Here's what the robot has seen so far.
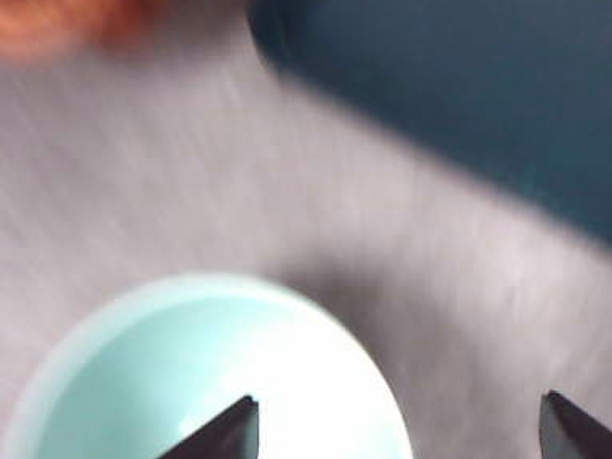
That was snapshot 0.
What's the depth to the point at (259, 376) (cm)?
Around 25.9 cm.
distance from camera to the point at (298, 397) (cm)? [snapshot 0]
Around 25.3 cm.
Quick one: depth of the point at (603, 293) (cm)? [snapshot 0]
Around 22.7 cm.
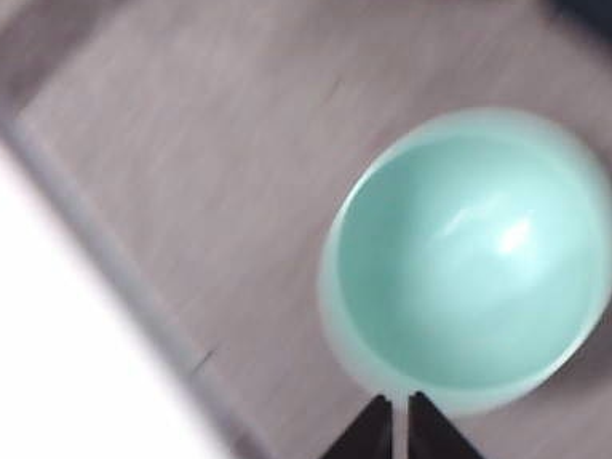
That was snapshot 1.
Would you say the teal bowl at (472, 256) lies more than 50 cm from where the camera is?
No.
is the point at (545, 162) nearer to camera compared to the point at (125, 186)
Yes.
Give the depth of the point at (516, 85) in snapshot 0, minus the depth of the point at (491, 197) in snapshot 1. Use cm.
-9.1 cm.
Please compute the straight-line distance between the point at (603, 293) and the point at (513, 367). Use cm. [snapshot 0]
Around 3.8 cm.
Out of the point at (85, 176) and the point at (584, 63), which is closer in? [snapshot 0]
The point at (584, 63).
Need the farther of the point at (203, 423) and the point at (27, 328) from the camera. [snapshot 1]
The point at (27, 328).
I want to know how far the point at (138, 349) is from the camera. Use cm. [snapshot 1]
Around 40.2 cm.
